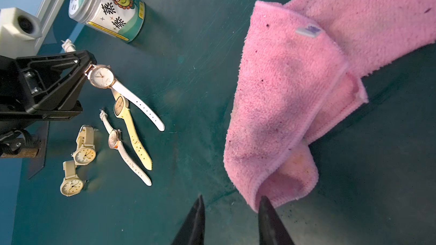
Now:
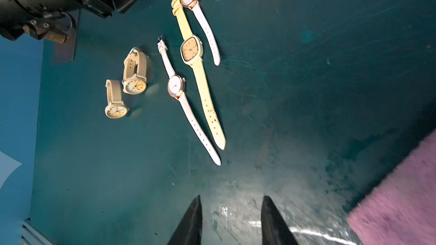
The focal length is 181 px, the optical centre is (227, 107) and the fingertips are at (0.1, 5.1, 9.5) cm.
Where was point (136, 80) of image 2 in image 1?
[84, 149]
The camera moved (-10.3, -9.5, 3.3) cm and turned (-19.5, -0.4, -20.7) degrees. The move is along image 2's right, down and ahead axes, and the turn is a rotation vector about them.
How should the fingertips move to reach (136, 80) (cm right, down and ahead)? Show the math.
Match in image 1: (84, 149)
Lens distortion: small
With the camera's turn undone = (84, 149) rotated by (19.5, 0.4, 20.7) degrees = (88, 34)
Parallax in x = 88 - 136 = -48 px
Pixels from centre = 88 - 227 = -139 px
Depth = (focal length × move right - pixels from centre × move ahead) / parallax = (181 × (-10.3) - (-139) × 3.3) / (-48) = (-1864.3 - (-458.7)) / (-48) = -1405.6 / (-48) = 29.3 cm
Right of the camera ≈ -14.8 cm
Down from the camera ≈ -4.1 cm
From the fingertips = (right, down, depth) - fingertips = (-14.8, -4.1, 29.3) - (0.1, 5.1, 9.5) = (-14.9, -9.2, 19.8) cm
Would the fingertips close on that exact spot? no
